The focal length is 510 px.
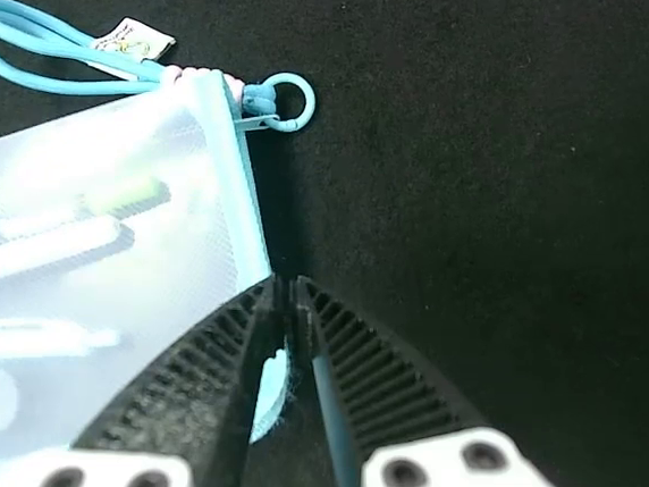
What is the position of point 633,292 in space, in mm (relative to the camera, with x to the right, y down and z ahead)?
(120, 19, 197)

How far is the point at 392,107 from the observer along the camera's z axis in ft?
0.75

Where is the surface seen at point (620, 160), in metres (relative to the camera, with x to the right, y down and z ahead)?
(0.123, -0.035, 0.210)

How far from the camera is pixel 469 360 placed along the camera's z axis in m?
0.20

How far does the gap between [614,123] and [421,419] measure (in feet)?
0.59

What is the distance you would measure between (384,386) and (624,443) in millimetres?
134

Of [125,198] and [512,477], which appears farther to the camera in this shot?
[125,198]

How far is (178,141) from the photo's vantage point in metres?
0.23

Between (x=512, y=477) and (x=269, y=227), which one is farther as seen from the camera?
(x=269, y=227)

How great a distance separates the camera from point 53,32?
0.826 feet

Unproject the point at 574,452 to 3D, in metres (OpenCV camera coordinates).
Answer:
(0.091, 0.076, 0.185)

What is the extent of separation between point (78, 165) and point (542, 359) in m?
0.21

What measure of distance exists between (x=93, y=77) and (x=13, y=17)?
1.72 inches

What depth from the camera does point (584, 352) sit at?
192 mm

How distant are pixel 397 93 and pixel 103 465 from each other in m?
0.19

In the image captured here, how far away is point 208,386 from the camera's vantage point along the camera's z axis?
0.327 ft

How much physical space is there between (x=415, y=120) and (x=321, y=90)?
46mm

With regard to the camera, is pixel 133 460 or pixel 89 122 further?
pixel 89 122

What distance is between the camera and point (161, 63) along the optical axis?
0.816 feet

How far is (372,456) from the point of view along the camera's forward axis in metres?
0.09

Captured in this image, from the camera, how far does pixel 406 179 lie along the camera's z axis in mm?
220
